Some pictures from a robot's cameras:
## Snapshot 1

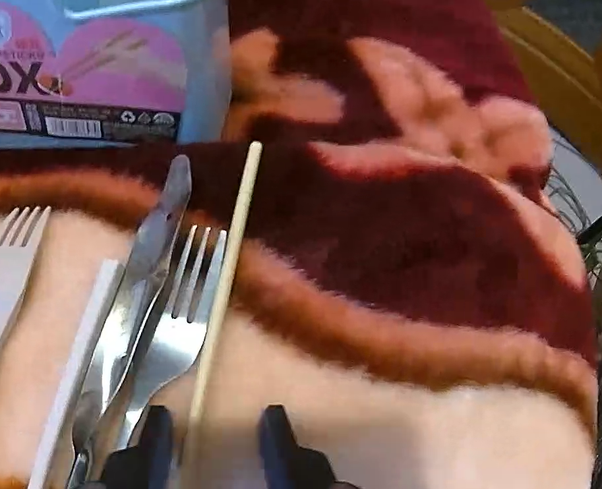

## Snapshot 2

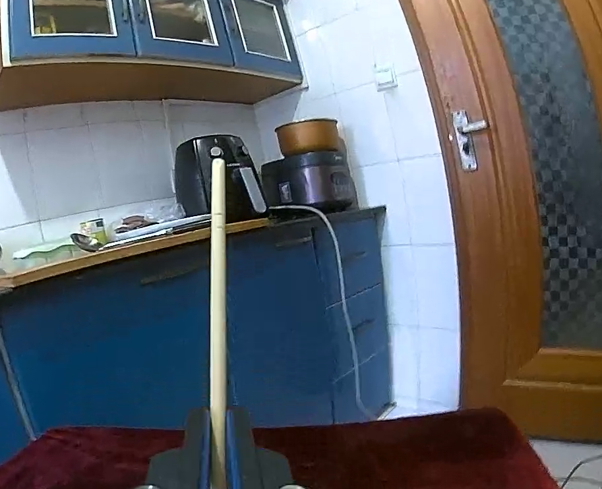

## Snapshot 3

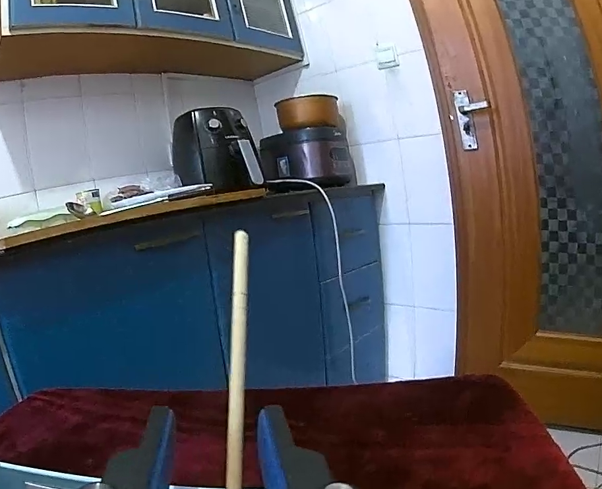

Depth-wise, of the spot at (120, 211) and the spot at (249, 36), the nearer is the spot at (120, 211).
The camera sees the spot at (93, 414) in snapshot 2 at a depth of 63.4 cm.
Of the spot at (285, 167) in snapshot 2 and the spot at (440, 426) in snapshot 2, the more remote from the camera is the spot at (285, 167) in snapshot 2.
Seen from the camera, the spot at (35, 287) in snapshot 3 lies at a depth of 57.6 cm.
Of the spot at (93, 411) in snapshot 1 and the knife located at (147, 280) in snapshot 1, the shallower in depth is the spot at (93, 411) in snapshot 1.
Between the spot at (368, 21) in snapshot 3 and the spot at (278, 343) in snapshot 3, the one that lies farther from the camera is the spot at (368, 21) in snapshot 3.
